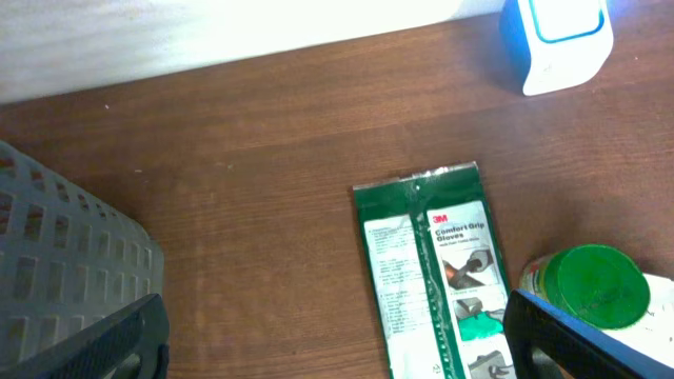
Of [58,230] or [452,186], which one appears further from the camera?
[452,186]

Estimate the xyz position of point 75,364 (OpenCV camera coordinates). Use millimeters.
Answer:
(-49, 32, 63)

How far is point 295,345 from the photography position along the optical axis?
1.169 feet

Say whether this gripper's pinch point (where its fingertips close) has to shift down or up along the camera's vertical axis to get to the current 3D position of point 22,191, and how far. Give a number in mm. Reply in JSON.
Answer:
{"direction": "up", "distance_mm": 33}

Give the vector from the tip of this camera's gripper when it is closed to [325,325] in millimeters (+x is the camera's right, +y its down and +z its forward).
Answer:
(-12, 109, 264)

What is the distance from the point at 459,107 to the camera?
0.430 m

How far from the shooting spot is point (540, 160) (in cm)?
39.5

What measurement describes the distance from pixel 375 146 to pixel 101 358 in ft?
1.241

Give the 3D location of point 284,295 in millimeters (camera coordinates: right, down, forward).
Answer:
(-58, 115, 375)

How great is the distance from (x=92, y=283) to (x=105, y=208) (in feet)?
0.239

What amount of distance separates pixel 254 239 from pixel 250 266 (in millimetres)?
32

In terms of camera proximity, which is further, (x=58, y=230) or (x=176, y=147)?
(x=176, y=147)

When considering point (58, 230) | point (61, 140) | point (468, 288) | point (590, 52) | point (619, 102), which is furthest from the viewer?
point (61, 140)

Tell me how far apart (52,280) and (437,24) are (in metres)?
0.509

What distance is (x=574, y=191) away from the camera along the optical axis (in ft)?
1.241

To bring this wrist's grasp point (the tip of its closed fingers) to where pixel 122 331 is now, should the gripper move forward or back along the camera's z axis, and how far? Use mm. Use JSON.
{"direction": "back", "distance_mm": 20}

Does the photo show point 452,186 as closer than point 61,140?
Yes

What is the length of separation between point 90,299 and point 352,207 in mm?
259

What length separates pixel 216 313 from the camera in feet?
1.237

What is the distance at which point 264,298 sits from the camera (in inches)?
14.83

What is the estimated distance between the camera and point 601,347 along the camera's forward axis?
0.065m

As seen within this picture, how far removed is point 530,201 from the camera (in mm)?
380

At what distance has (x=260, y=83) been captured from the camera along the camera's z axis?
1.568ft

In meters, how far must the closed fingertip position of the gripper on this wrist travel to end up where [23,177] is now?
0.238

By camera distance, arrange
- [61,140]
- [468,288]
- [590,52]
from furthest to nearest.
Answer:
[61,140] → [590,52] → [468,288]

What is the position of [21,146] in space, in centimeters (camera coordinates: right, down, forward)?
(-45.5, -6.3, 48.7)

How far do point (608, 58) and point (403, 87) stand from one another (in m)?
0.260
